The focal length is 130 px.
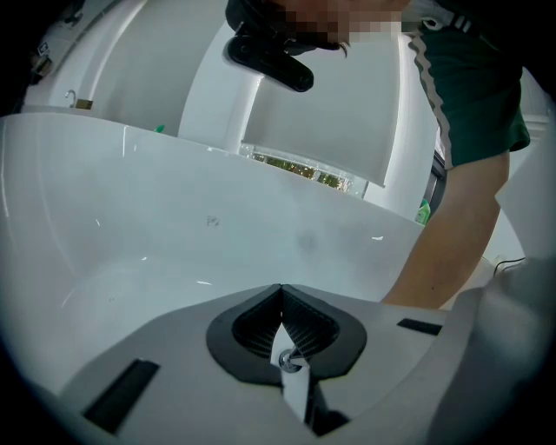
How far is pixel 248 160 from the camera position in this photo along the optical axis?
13.40 inches

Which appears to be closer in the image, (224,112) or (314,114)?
(224,112)

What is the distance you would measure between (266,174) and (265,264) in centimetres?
27.0

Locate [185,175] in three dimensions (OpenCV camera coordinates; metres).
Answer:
(-0.294, -0.147, 0.351)

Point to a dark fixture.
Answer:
[270,56]

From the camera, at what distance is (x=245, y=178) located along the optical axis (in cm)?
35.4

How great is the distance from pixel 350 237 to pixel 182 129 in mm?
717

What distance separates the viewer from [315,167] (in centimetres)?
92.3

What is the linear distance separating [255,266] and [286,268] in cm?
9.6

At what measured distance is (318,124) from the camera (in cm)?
51.5

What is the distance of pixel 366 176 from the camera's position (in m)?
0.590

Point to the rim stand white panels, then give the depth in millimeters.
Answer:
(217, 200), 370 millimeters

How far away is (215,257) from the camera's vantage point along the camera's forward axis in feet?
1.264

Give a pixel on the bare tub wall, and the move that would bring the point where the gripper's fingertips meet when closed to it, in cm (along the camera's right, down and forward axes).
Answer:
(175, 235), offset (-35.8, -0.5, 26.5)

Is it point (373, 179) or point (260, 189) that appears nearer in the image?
point (260, 189)

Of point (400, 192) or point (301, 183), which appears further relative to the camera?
point (400, 192)

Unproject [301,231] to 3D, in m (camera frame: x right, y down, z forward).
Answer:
(0.068, 0.030, 0.381)

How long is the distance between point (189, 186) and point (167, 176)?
0.101m

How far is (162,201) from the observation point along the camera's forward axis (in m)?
0.358

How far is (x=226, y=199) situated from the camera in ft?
1.210
